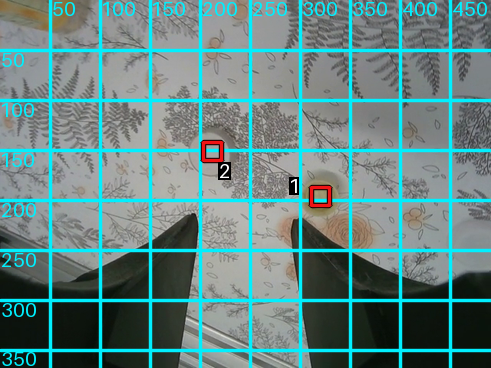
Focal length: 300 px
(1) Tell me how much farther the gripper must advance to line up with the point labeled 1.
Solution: 2.6 inches
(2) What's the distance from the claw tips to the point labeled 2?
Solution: 4.5 inches
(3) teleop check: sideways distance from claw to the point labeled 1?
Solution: right: 2.4 inches
